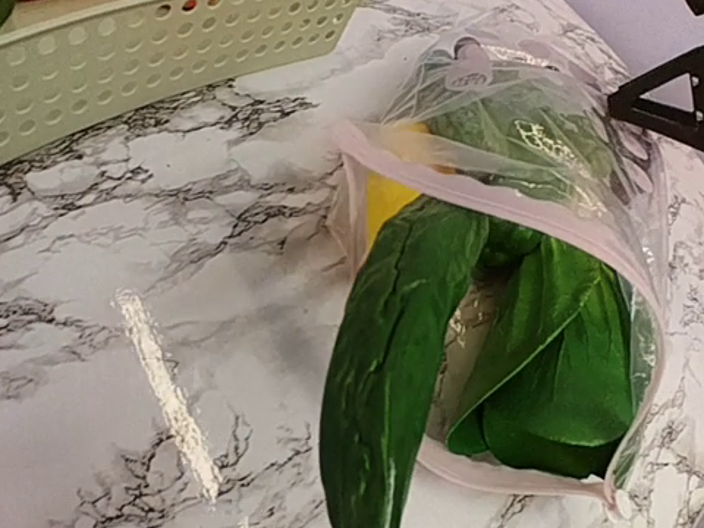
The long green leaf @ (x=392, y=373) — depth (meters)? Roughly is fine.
It's roughly 0.10 meters from the lens.
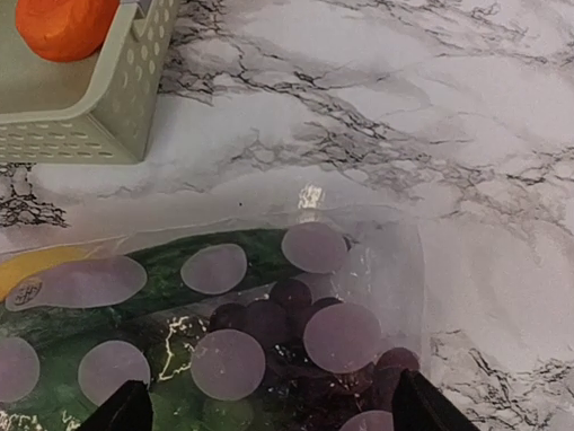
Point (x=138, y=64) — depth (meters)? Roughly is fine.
It's roughly 0.20 meters from the lens.
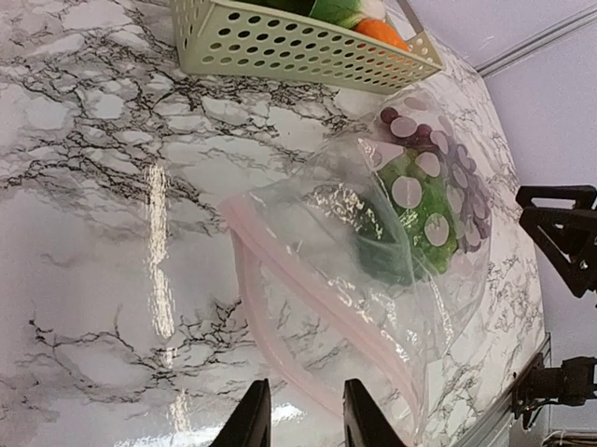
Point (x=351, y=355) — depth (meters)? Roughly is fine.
It's roughly 0.24 meters from the lens.
